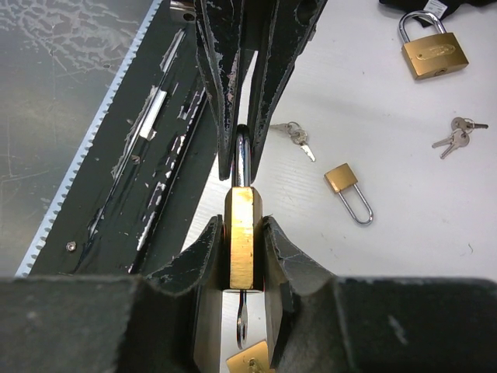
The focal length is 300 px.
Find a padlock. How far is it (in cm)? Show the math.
Pixel: (436, 54)
Edges: (404, 55), (452, 33)
Span in the image = √((452 − 404)² + (55 − 33)²) = 53 px
Physical span ≈ 6.8 cm
Depth = focal length × physical span / span in the image = 300 × 6.8 / 53 = 38.5 cm
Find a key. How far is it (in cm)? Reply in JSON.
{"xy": [460, 136], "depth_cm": 36.1}
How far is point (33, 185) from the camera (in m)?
0.372
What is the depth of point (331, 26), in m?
0.417
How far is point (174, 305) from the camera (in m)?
0.044
